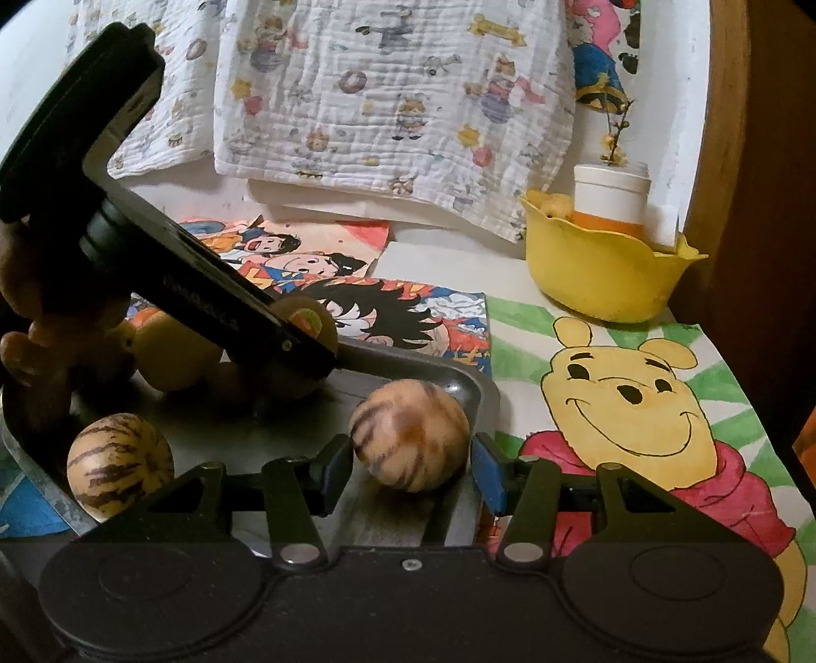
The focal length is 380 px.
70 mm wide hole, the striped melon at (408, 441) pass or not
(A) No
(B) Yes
(B) Yes
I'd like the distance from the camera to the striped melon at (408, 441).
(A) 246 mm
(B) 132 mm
(B) 132 mm
